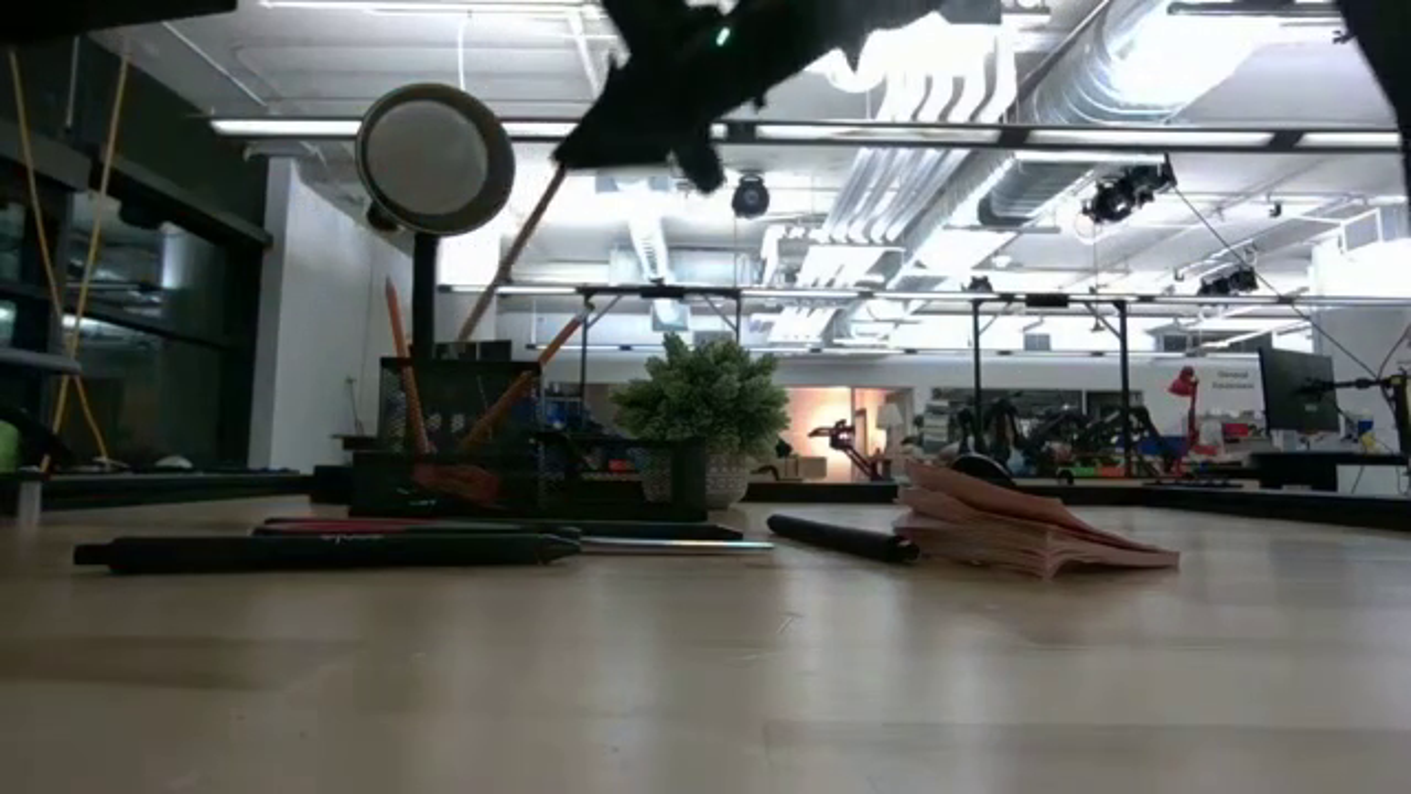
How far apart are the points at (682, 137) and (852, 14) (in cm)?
14.4
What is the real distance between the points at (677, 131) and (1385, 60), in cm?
42.2
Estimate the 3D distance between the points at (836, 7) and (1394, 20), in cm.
30.6
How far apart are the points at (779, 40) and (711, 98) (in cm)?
5.5
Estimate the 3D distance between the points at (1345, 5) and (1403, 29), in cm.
4.2
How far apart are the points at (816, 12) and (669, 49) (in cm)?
11.0
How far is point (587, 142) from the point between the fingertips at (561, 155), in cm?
2.7
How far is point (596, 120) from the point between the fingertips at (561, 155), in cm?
3.7
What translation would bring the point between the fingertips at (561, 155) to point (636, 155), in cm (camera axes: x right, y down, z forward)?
5.2, 0.0, -0.1
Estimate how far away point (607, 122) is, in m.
0.479
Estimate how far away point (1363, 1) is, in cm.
41.1
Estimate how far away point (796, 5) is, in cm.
45.4
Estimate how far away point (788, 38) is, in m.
0.461
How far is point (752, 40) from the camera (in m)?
0.458
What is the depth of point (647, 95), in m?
0.453
